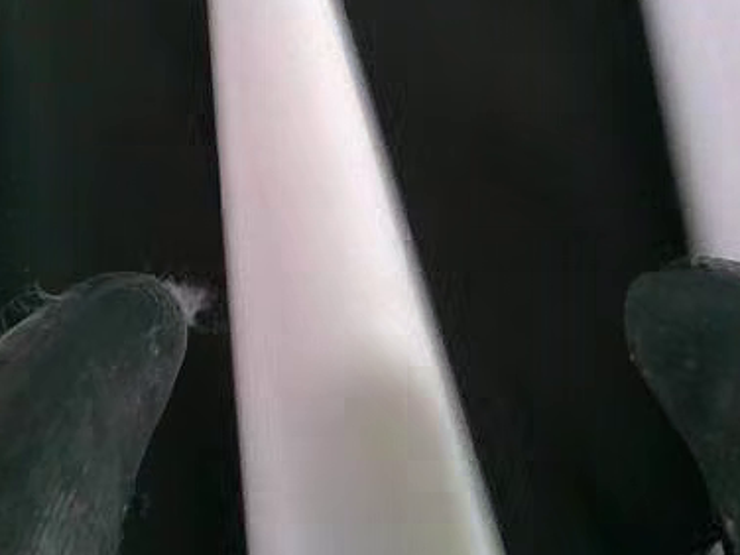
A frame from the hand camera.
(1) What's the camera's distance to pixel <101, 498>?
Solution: 7.3 cm
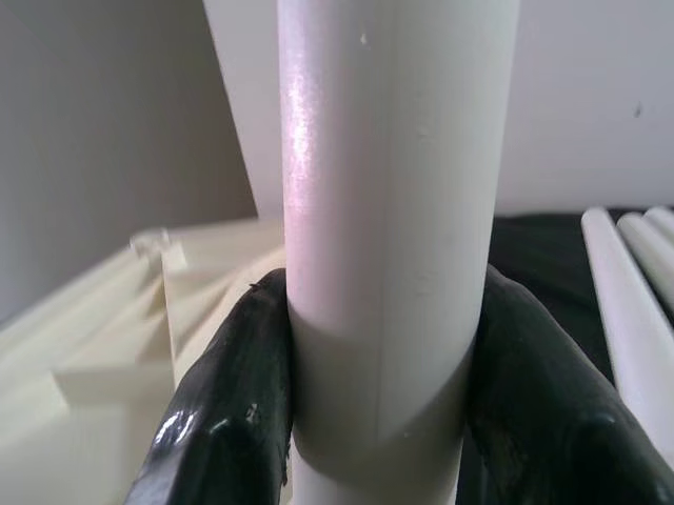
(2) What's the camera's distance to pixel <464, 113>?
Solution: 6.0 cm
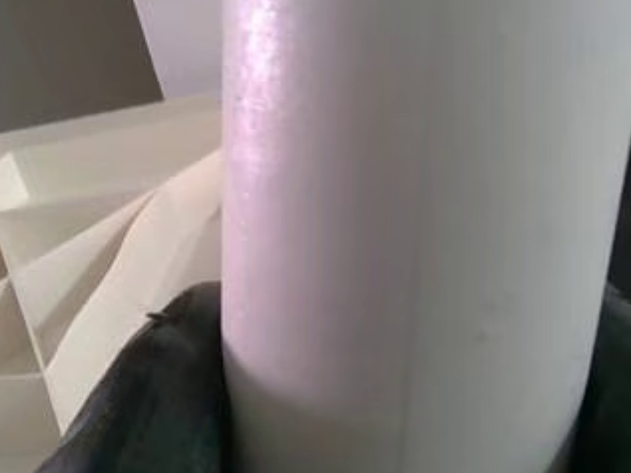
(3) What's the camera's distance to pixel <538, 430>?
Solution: 6.7 cm
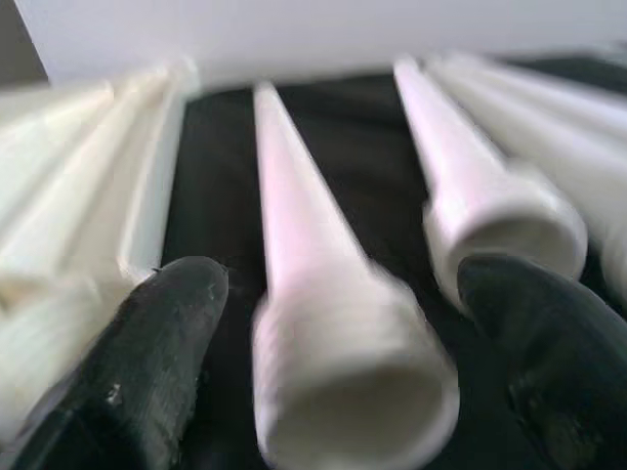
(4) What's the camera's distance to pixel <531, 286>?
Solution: 7.7 cm
